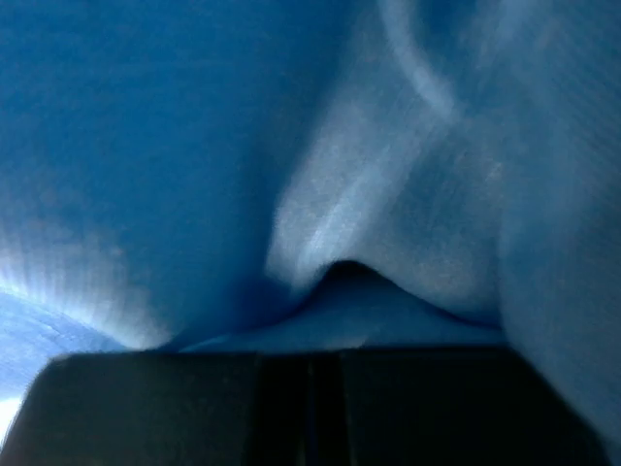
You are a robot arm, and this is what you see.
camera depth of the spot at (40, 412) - 0.031 m.
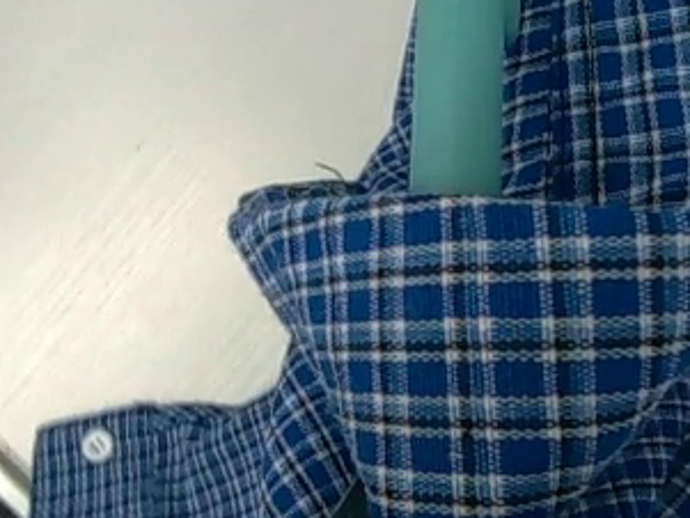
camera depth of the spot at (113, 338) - 0.372 m.
